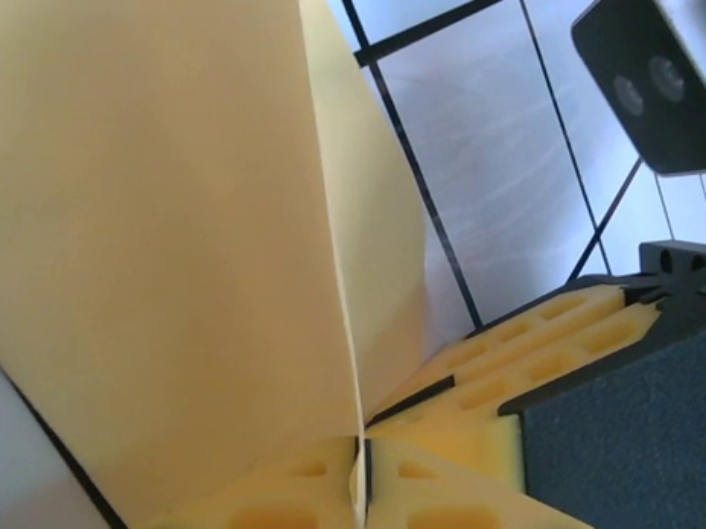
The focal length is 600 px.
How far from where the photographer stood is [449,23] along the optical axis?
6.79 inches

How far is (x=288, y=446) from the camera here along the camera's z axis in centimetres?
10.9

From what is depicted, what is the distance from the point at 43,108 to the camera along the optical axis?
0.08 m

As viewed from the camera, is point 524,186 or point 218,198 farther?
point 524,186

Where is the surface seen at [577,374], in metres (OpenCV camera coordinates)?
(0.036, 0.018, 0.097)

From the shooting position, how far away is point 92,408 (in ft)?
0.28

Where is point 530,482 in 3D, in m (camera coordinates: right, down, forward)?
(0.028, 0.034, 0.095)

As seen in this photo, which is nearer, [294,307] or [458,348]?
[294,307]

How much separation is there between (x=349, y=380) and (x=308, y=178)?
42mm

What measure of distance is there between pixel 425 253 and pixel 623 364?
0.210 feet

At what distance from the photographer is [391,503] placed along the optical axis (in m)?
0.07

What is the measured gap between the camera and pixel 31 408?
8.0 cm

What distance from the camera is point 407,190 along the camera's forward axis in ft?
0.48

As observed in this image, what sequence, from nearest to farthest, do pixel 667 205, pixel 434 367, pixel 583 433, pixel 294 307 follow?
1. pixel 583 433
2. pixel 294 307
3. pixel 434 367
4. pixel 667 205

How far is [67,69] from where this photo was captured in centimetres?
8.7

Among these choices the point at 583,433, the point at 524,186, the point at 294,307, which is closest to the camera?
the point at 583,433

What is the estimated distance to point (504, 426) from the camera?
9.5 centimetres

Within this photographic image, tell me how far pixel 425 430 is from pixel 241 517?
0.138 ft

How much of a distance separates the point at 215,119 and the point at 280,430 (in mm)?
57

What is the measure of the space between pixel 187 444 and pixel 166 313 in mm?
21

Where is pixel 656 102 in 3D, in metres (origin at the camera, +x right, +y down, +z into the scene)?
(0.059, -0.032, 0.116)

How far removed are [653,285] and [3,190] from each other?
11.7 centimetres

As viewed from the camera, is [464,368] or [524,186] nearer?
[464,368]
